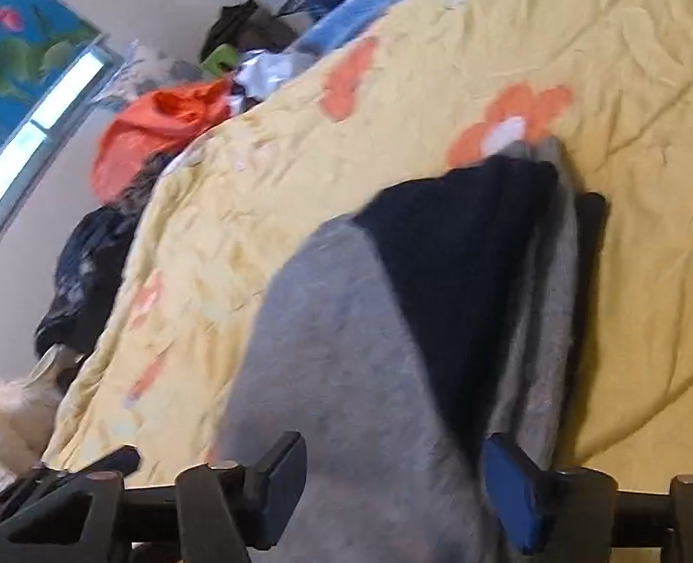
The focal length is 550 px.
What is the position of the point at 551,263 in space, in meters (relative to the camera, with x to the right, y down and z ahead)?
(0.082, -0.008, 0.213)

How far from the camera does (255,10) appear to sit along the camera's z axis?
2.600m

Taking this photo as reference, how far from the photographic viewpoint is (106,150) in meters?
1.200

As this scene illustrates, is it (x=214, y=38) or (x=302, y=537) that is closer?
(x=302, y=537)

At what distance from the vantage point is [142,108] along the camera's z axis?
43.69 inches

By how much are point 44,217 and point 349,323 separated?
2.346 m

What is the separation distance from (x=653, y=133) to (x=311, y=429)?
8.58 inches

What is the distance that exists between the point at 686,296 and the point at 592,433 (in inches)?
2.46

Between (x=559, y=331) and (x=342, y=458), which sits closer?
(x=559, y=331)

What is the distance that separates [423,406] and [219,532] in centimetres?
14.1

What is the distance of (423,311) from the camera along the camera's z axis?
23.4 cm

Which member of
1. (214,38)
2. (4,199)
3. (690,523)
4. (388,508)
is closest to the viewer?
(690,523)

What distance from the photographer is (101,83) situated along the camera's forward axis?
240.7 cm

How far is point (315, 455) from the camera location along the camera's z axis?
0.246m

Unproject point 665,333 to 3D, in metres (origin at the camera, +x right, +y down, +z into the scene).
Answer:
(0.114, 0.017, 0.176)

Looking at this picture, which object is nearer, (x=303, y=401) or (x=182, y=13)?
(x=303, y=401)

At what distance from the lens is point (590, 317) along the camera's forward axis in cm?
20.6

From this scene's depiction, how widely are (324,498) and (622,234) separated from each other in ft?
0.568

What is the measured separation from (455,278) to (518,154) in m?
0.112

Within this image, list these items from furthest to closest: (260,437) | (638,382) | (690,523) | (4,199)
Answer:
(4,199), (260,437), (638,382), (690,523)

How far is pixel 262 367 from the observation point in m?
0.299

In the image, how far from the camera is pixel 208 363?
471mm

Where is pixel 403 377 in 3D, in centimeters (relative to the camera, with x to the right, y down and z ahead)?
(2.3, 3.9, 22.7)
